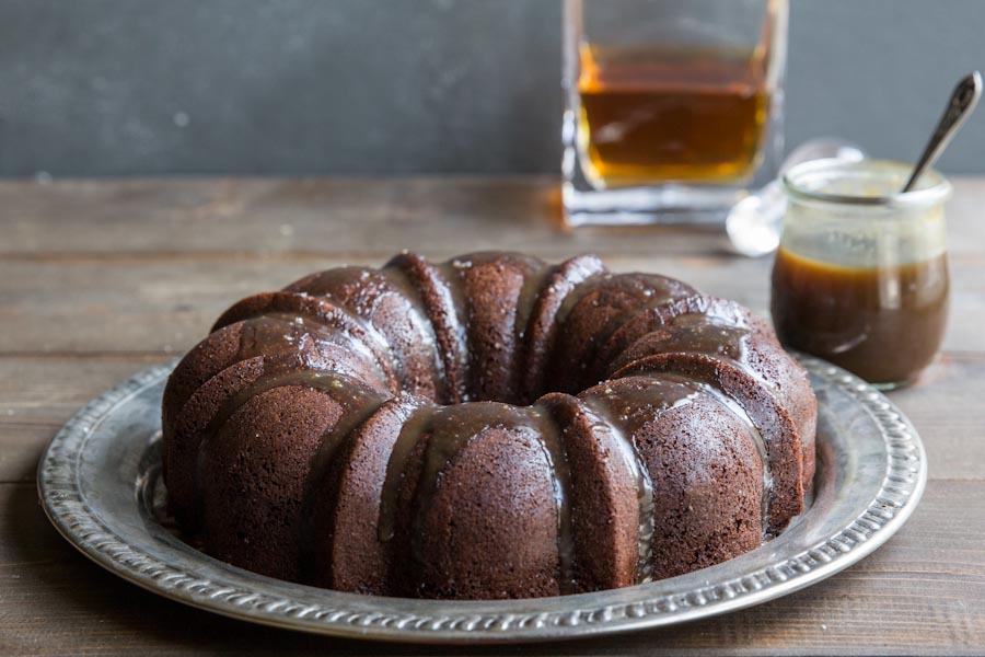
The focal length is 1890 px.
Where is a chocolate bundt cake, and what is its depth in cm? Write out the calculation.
Location: (487, 428)
Opposite edges: (167, 433), (811, 424)
Apparent size = sqrt((811 - 167)**2 + (433 - 424)**2) = 644 px
Real size ~ 22.8 cm
Distance from the camera = focal length * real size / apparent size = 1890 * 22.8 / 644 = 66.9 cm
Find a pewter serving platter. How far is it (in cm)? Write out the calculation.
Location: (794, 560)
Opposite edges: (65, 533), (905, 520)
Apparent size = sqrt((905 - 65)**2 + (533 - 520)**2) = 840 px
Real size ~ 29.4 cm
Distance from the camera = focal length * real size / apparent size = 1890 * 29.4 / 840 = 66.2 cm
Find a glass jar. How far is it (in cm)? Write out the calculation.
Location: (862, 267)
Opposite edges: (849, 162), (878, 385)
Apparent size = sqrt((878 - 849)**2 + (385 - 162)**2) = 225 px
Real size ~ 10.0 cm
Distance from the camera = focal length * real size / apparent size = 1890 * 10.0 / 225 = 84.0 cm
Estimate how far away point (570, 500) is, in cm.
64.5
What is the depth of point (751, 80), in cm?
114.5
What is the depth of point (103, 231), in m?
1.17
